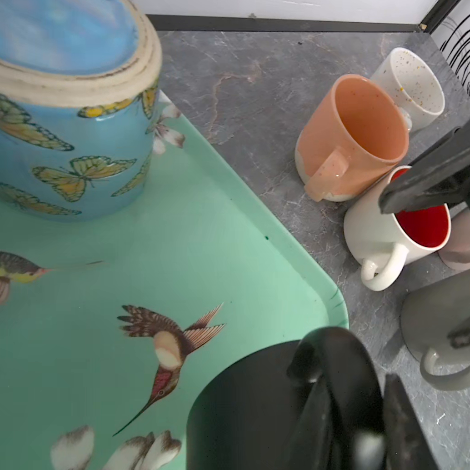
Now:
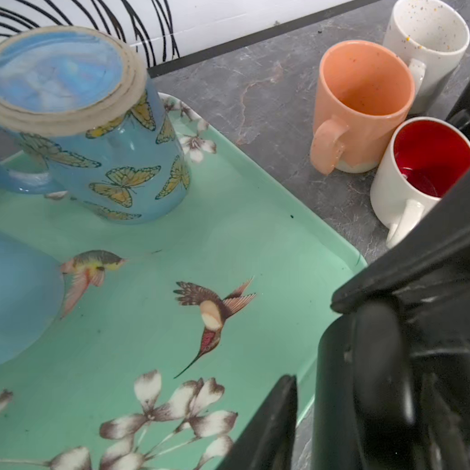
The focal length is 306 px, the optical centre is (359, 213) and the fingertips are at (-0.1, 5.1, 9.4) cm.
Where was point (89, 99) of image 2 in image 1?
[91, 67]
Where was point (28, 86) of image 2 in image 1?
out of view
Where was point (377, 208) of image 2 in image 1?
[351, 242]
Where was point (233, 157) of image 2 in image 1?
[206, 158]
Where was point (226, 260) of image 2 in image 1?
[189, 281]
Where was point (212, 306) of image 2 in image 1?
[170, 339]
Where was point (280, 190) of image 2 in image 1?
[258, 206]
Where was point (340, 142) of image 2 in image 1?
[344, 175]
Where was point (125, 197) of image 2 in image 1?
[76, 190]
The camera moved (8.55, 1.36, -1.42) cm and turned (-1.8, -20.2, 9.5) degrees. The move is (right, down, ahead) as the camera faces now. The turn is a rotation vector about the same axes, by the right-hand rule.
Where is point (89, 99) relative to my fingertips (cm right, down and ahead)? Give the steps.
Match in image 1: (91, 67)
Lens distortion: small
With the camera's turn undone = (91, 67) rotated by (1.8, 20.2, -9.5) degrees = (224, 116)
Disparity in x = 224 - 89 = 135 px
Pixels from centre = 224 - 359 = -135 px
Depth = (focal length * move right - pixels from centre * move ahead) / disparity = (306 * 8.55 - (-135) * (-1.42)) / 135 = (2616.3 - 191.7) / 135 = 2424.6 / 135 = 18.0 cm
Right of the camera: about -15.9 cm
Down from the camera: about -6.3 cm
Offset = (right, down, depth) - fingertips = (-15.9, -6.3, 18.0) - (-0.1, 5.1, 9.4) = (-15.8, -11.4, 8.6) cm
Between the fingers? no
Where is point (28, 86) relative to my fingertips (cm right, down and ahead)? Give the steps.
Match in image 1: out of view, so can't triangulate
Depth by eye: about 17.4 cm
Right of the camera: about -18.9 cm
Down from the camera: about -6.8 cm
Offset = (right, down, depth) - fingertips = (-18.9, -6.8, 17.4) - (-0.1, 5.1, 9.4) = (-18.8, -11.9, 8.0) cm
Between the fingers? no
